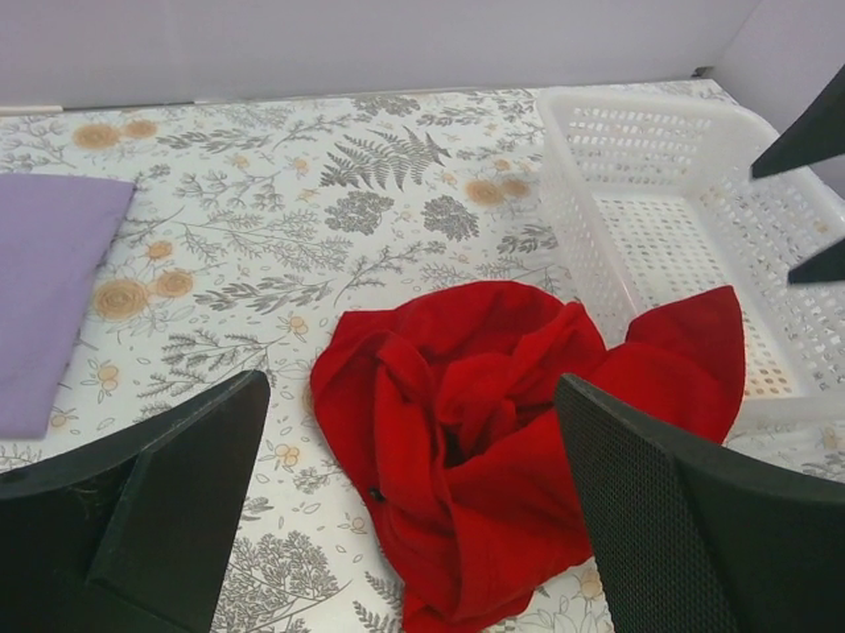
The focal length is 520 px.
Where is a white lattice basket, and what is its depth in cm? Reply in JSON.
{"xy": [658, 216], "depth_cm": 58.3}
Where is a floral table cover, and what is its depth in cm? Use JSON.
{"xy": [283, 216], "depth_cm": 47.9}
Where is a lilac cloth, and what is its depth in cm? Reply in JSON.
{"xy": [60, 220], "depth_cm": 41.1}
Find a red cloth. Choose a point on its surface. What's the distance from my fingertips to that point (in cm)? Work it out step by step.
Where the fingertips would meet: at (407, 384), depth ~ 14.9 cm
Red cloth: at (432, 389), depth ~ 33.7 cm
Forward = object depth - fingertip depth = 33.7 - 14.9 = 18.8 cm
Right of the fingertips ~ 1.4 cm
Down from the fingertips ~ 2.6 cm
Total distance = sqrt(forward**2 + right**2 + down**2) = sqrt(18.8**2 + 1.4**2 + 2.6**2) = 19.0 cm
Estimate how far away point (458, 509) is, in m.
0.287
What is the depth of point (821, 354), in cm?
50.3
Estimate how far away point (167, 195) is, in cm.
46.8
